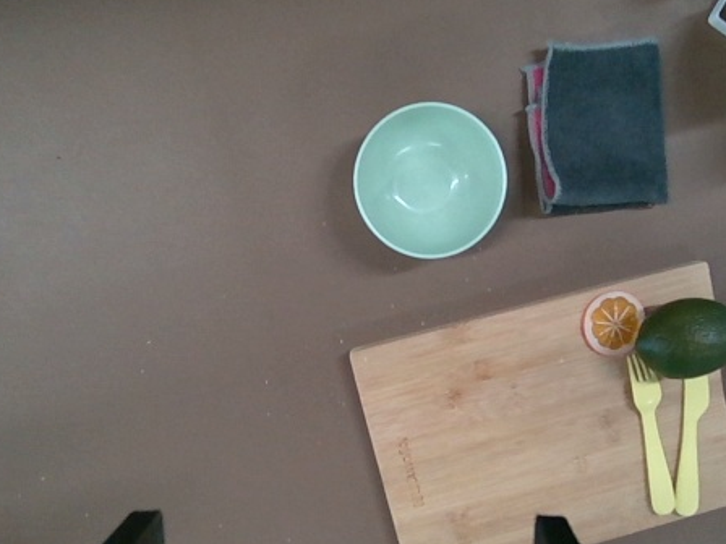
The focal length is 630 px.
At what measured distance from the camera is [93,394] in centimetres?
55.6

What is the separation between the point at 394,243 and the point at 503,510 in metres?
0.270

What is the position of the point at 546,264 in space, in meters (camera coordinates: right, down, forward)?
(0.164, -0.006, 0.553)

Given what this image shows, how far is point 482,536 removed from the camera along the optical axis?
56.2cm

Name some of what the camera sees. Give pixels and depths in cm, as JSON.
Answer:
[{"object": "wooden board", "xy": [524, 429], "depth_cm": 55.2}]

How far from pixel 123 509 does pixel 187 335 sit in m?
0.172

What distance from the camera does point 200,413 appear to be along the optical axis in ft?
1.837

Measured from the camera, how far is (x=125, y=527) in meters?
0.140

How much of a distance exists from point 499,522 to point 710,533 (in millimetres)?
216

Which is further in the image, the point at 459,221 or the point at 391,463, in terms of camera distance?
the point at 391,463

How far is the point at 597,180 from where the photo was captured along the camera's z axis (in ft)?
1.703

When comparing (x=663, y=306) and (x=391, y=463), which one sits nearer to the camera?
(x=663, y=306)

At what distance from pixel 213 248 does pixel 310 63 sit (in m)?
0.176

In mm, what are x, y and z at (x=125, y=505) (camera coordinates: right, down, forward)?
(-215, 212, 567)

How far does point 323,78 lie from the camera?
534 mm

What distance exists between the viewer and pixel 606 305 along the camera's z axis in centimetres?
54.1

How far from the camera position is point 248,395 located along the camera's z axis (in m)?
0.559

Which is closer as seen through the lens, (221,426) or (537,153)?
(537,153)
